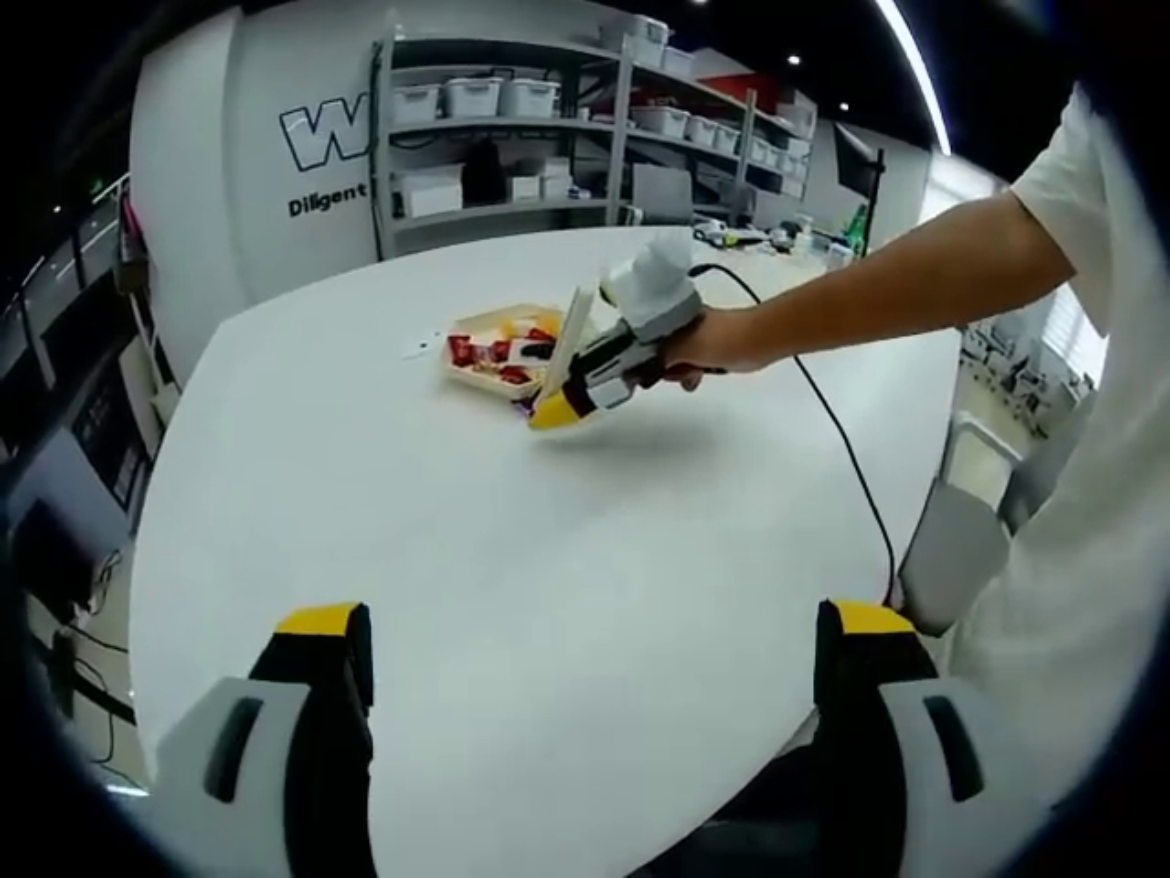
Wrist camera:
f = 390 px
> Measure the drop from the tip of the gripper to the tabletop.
134mm
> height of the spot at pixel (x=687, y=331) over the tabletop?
121mm
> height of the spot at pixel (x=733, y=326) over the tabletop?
133mm
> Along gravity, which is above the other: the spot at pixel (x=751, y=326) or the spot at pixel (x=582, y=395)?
the spot at pixel (x=751, y=326)
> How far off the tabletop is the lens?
255mm
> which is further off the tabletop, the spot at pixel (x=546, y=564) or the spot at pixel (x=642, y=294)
the spot at pixel (x=642, y=294)
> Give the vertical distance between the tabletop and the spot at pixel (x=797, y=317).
159mm
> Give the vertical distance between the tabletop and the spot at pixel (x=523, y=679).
0mm
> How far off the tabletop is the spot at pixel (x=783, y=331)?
144mm
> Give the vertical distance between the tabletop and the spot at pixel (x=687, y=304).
146mm
